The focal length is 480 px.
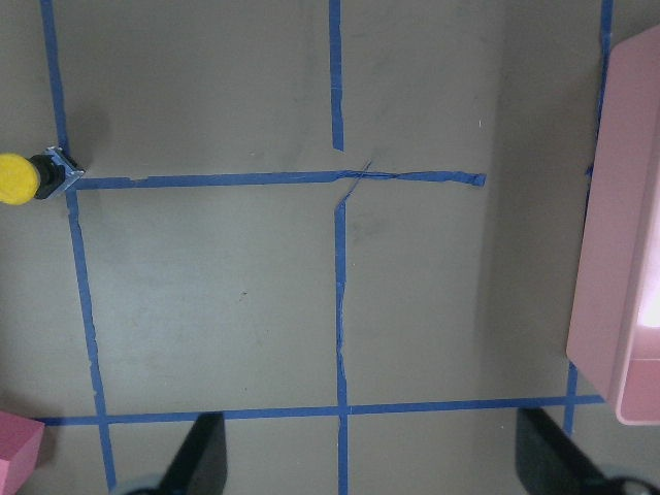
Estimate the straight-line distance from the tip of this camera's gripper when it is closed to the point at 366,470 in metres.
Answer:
0.382

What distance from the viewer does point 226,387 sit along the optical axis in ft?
1.560

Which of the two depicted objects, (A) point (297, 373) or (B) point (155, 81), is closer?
(B) point (155, 81)

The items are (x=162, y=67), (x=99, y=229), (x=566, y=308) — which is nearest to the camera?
(x=162, y=67)

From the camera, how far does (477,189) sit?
0.439m

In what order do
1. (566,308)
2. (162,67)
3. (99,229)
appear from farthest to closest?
(566,308), (99,229), (162,67)

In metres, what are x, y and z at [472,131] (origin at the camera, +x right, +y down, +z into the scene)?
(0.126, -0.105, 0.427)

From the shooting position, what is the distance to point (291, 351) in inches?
18.46

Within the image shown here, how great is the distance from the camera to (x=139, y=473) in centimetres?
49.4

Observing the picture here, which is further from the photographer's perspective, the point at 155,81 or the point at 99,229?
the point at 99,229

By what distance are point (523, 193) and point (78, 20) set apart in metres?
0.415

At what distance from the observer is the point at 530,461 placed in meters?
0.135

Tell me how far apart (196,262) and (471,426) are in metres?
0.323

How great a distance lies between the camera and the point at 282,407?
0.482 metres

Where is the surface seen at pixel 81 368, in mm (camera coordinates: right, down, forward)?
(-244, 117, 467)

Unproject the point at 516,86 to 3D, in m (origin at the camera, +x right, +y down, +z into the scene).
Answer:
(0.162, -0.143, 0.420)

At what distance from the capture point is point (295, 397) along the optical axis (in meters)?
0.480

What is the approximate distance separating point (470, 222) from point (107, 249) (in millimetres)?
337

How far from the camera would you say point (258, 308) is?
0.459m

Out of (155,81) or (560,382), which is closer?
(155,81)

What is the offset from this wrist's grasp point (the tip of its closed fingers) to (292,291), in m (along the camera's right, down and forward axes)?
(-0.049, -0.018, 0.295)

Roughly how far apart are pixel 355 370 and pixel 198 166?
246mm

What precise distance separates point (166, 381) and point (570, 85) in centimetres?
46.7

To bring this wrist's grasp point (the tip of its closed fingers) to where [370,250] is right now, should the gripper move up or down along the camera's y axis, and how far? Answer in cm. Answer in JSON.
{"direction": "up", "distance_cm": 5.7}

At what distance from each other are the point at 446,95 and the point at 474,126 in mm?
38

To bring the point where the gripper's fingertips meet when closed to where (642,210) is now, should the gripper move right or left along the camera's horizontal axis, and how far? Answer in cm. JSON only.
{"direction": "right", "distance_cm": 22.3}

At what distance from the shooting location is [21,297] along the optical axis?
0.450 meters
